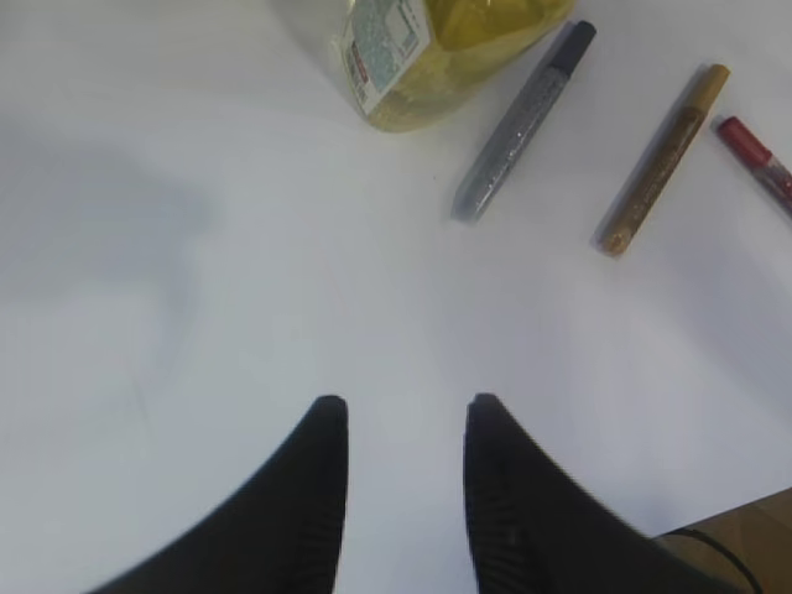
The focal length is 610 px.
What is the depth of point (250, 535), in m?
0.072
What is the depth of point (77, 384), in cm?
28.3
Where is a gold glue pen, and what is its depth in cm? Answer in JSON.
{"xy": [658, 170], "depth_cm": 34.8}
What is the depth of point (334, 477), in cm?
9.9
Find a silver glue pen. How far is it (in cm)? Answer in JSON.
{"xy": [540, 93], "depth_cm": 33.1}
